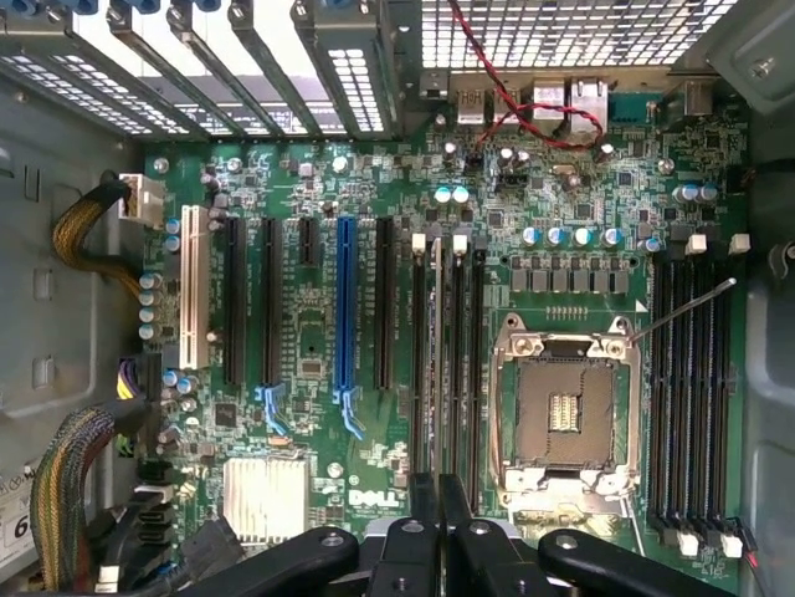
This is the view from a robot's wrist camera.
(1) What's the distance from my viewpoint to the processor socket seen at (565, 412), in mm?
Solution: 257 millimetres, roughly.
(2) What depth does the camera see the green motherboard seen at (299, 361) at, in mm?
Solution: Around 267 millimetres.
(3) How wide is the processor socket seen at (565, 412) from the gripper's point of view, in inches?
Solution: 3.1 inches or so.
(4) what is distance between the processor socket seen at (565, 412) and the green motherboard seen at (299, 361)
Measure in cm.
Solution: They're about 14.4 centimetres apart.
